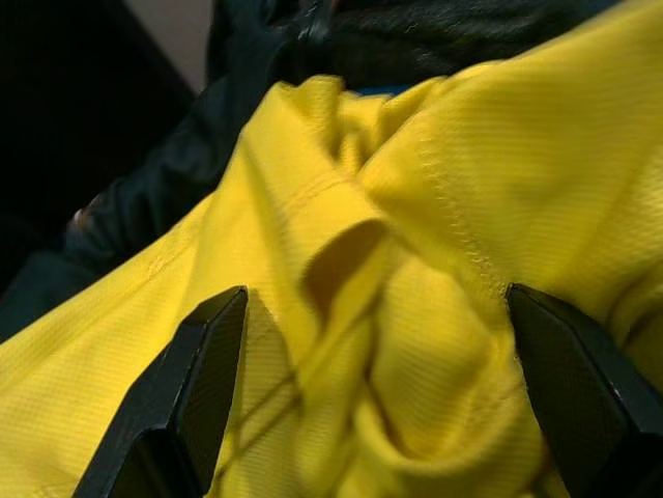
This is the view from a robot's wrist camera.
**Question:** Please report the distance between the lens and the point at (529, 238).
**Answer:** About 0.095 meters.

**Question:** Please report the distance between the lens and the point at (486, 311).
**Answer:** About 0.096 meters.

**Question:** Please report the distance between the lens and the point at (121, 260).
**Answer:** About 0.208 meters.

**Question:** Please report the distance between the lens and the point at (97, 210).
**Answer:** About 0.212 meters.

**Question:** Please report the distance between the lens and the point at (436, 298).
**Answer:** About 0.093 meters.

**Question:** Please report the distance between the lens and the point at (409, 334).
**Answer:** About 0.094 meters.

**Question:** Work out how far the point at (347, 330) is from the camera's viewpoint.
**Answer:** About 0.095 meters.

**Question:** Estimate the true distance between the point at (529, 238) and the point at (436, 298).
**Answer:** About 0.026 meters.

